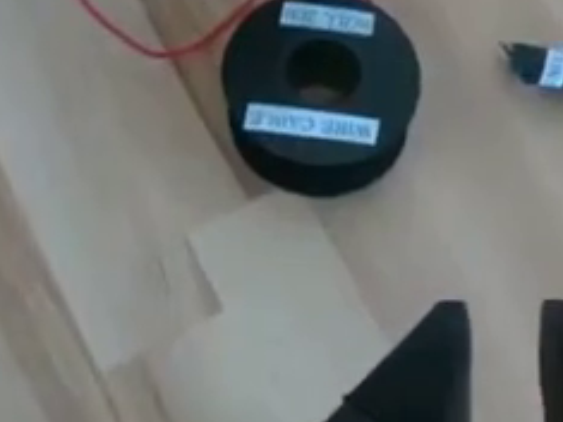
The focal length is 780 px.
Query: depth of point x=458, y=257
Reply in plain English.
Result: Looks like 0.285 m.
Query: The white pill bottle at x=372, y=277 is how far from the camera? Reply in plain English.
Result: I don't see a white pill bottle.
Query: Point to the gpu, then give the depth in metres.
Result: I can't see the gpu here.
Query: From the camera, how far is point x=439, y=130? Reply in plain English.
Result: Its depth is about 0.302 m.
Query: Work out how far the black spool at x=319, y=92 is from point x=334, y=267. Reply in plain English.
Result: Looks like 0.063 m.
